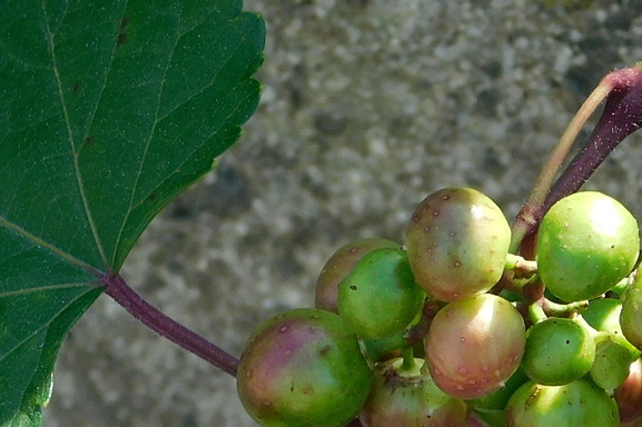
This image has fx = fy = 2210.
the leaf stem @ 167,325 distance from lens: 19 centimetres.
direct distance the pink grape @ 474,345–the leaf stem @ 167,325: 3 centimetres.
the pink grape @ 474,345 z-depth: 17 centimetres.
